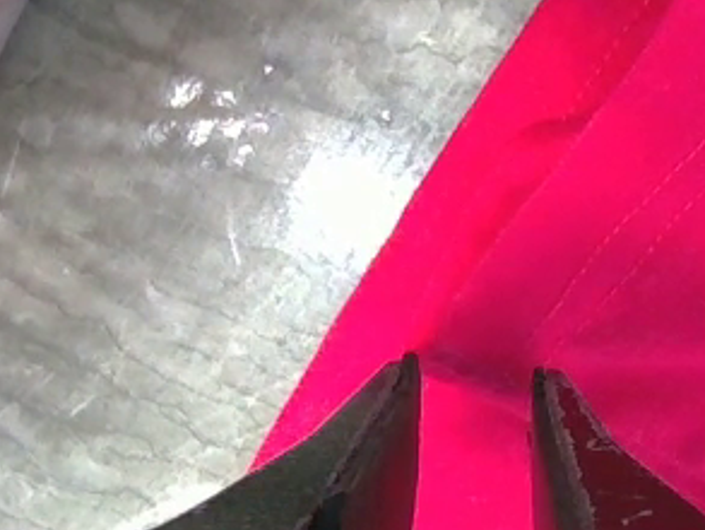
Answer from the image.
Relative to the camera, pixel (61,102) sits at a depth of 17.2 cm.
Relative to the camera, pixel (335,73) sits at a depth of 15.7 cm.
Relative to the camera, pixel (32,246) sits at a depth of 18.4 cm.
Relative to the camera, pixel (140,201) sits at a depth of 17.4 cm.
